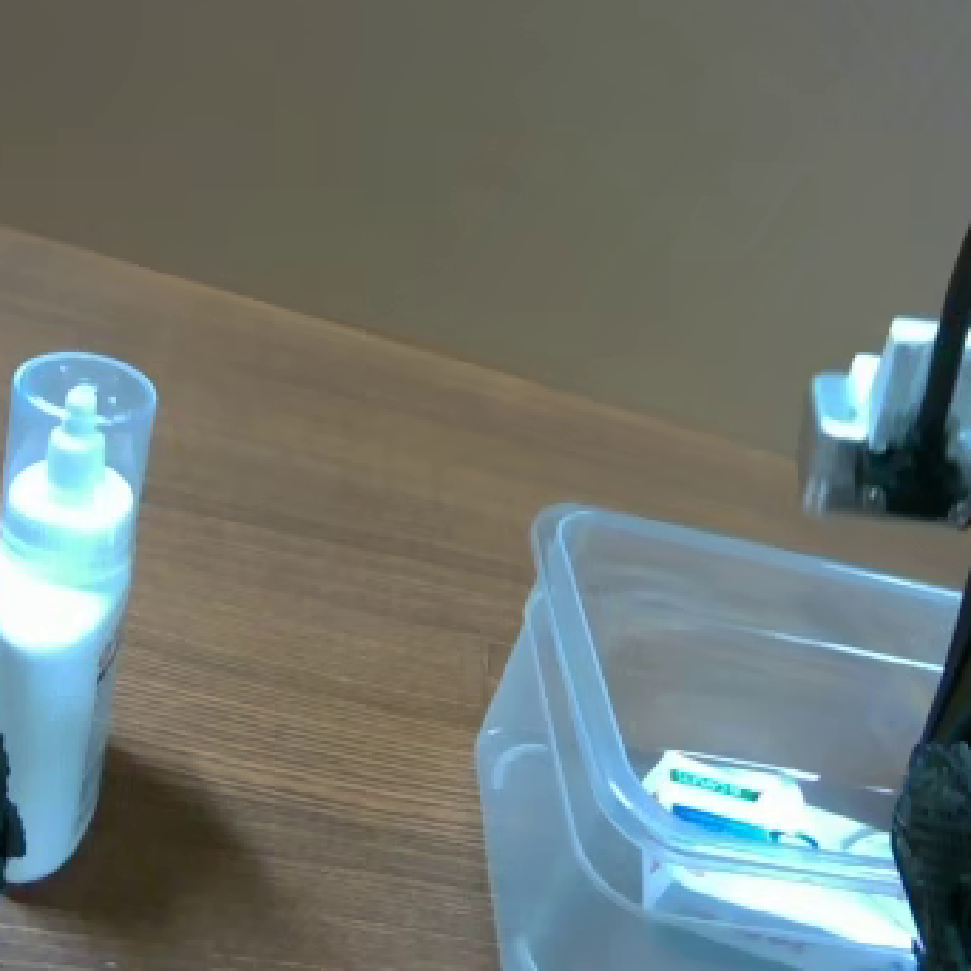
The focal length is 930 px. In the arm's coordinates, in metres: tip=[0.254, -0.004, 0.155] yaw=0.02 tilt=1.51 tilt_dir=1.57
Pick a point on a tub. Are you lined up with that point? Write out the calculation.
Tub: pixel (688, 719)
Where the gripper would land if lowered straight down: below the picture
Error right in the picture: about 0.143 m
Error up in the picture: about 0.192 m
Picture right, in the arm's axes = (cos(yaw), sin(yaw)) = (cos(0.02), sin(0.02)) = (1.000, 0.020)
Picture up, in the arm's axes = (-sin(yaw), cos(yaw)) = (-0.020, 1.000)
Move = error right * picture right + error up * picture up = 0.143 * (1.000, 0.020) + 0.192 * (-0.020, 1.000) = (0.139, 0.195) m
Goal = tip + move = (0.254, -0.004) + (0.139, 0.195) = (0.393, 0.191) m
Length of the move = sqrt(0.139^2 + 0.195^2) = 0.239 m
Lined up (within 0.02 m)? 0.239 >= 0.02, so no
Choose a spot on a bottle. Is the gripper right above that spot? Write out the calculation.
Bottle: pixel (61, 628)
Where the gripper would land if lowered straight down: below the picture
Error right in the picture: about -0.064 m
Error up in the picture: about 0.087 m
Picture right, in the arm's axes = (cos(yaw), sin(yaw)) = (cos(0.02), sin(0.02)) = (1.000, 0.020)
Picture up, in the arm's axes = (-sin(yaw), cos(yaw)) = (-0.020, 1.000)
Move = error right * picture right + error up * picture up = -0.064 * (1.000, 0.020) + 0.087 * (-0.020, 1.000) = (-0.066, 0.086) m
Goal = tip + move = (0.254, -0.004) + (-0.066, 0.086) = (0.188, 0.082) m
Length of the move = sqrt((-0.066)^2 + 0.086^2) = 0.108 m
Lined up (within 0.02 m)? 0.108 >= 0.02, so no
